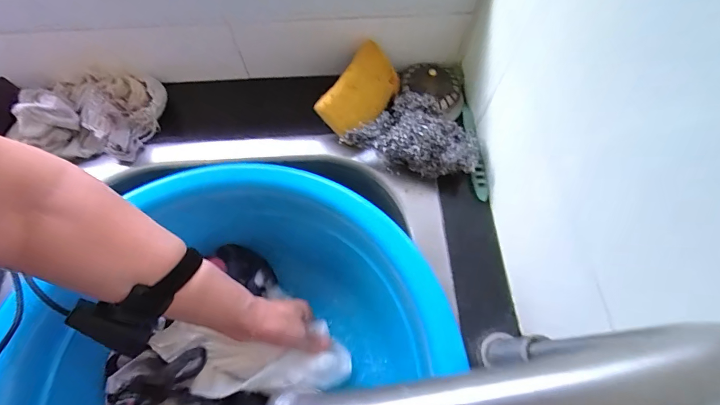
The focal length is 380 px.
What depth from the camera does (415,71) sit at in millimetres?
460

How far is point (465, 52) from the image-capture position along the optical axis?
463mm

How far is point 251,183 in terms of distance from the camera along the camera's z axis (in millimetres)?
430

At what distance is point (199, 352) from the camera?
16.25 inches

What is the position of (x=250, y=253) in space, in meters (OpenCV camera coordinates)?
(-0.148, 0.069, 0.510)

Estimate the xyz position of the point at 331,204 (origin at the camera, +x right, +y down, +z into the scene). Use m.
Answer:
(-0.031, 0.002, 0.414)

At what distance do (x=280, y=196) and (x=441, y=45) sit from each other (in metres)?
0.263

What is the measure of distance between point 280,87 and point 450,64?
219 millimetres

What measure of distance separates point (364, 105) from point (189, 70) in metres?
0.225

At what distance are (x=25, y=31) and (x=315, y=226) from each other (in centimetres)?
38.0

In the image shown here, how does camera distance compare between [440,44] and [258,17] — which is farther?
[440,44]

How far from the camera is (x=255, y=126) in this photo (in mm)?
510

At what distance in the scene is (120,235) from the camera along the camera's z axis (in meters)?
0.308

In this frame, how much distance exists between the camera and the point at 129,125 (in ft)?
1.410

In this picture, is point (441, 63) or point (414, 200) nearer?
point (414, 200)

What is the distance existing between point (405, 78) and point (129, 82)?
1.064 ft

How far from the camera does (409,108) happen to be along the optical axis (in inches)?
16.25

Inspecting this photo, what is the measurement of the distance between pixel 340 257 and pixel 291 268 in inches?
3.31

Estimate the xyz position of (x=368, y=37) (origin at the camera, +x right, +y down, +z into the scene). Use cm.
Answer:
(0.9, -19.0, 43.3)

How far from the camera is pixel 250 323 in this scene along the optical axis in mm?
395
